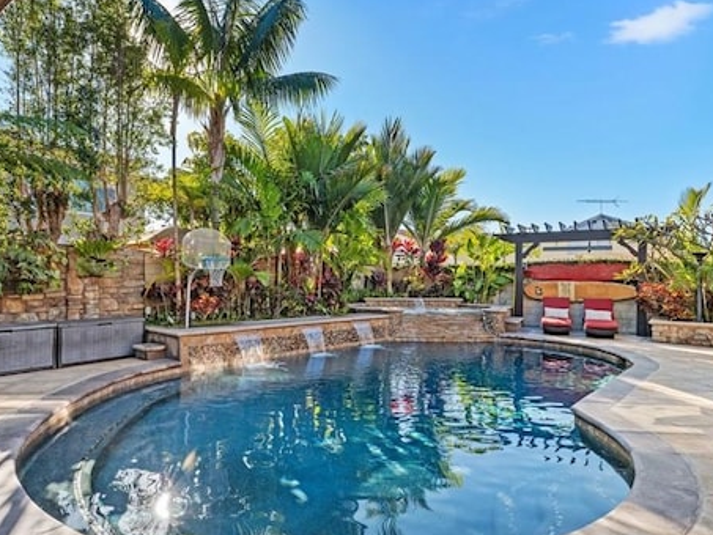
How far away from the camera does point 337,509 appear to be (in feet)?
11.8

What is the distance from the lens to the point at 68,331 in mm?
7601

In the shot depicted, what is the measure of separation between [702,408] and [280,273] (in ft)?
30.9

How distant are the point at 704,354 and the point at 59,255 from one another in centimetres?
1254

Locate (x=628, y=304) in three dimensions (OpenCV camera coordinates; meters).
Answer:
(7.99, 1.11, 14.61)

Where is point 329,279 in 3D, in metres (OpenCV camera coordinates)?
(-0.83, 0.36, 14.33)

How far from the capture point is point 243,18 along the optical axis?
11135 mm

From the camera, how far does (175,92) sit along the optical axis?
33.6 feet

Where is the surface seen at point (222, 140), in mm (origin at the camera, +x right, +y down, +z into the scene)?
(-3180, -2983, 11286)

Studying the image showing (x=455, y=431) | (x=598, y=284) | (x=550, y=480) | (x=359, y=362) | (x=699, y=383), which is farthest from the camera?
(x=598, y=284)

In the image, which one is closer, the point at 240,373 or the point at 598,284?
the point at 240,373

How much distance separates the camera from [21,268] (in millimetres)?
7632

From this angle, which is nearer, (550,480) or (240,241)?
(550,480)

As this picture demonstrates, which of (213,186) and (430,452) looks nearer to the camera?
(430,452)

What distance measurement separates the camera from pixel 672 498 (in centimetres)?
331

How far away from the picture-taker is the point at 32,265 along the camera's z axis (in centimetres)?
776

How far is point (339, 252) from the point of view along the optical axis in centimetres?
1464

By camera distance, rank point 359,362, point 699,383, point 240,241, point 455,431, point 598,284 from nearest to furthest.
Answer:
point 455,431 → point 699,383 → point 359,362 → point 240,241 → point 598,284

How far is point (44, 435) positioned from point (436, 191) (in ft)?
44.2

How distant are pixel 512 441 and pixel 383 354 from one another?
230 inches

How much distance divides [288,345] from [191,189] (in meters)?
4.49

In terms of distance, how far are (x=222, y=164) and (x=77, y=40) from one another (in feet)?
13.1

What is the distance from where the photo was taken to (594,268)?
16136mm
